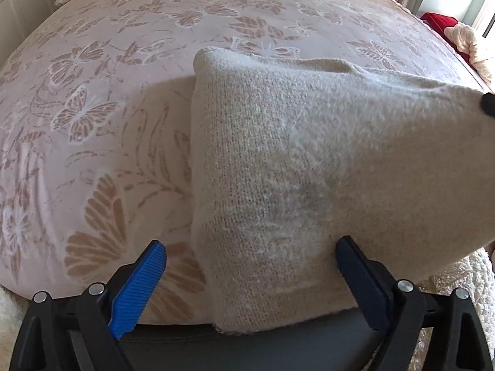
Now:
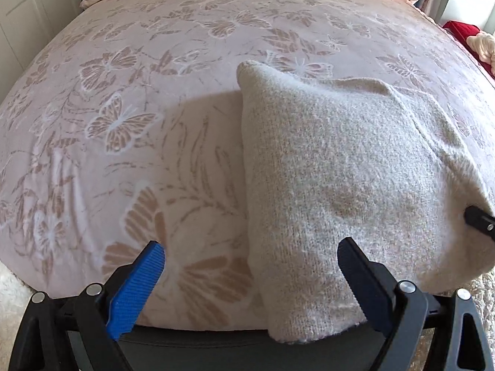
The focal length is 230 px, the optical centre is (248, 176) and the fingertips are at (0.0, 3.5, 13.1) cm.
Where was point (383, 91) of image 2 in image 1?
[345, 69]
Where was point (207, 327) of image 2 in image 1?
[173, 321]
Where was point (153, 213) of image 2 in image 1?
[111, 200]
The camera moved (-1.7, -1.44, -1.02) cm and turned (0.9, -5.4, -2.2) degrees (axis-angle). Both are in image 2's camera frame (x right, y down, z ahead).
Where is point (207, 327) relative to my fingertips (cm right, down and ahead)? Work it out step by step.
Match in image 1: (173, 321)
Lens distortion: too large to triangulate
Estimated depth ~ 17.2 cm
Right of the camera ~ -3.8 cm
Down from the camera ~ 13.7 cm
From the fingertips = (right, down, depth) - fingertips = (-3.8, 13.7, 17.2) - (0.0, 3.5, 13.1) = (-3.8, 10.2, 4.1) cm
Would closing now pinch that exact spot? no
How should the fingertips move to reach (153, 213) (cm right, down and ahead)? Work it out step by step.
Match in image 1: (111, 200)
Lens distortion: too large to triangulate
Estimated depth ~ 19.9 cm
Right of the camera ~ -8.9 cm
Down from the camera ~ 3.5 cm
From the fingertips = (right, down, depth) - fingertips = (-8.9, 3.5, 19.9) - (0.0, 3.5, 13.1) = (-8.9, 0.0, 6.8) cm
Would closing now pinch that exact spot? no
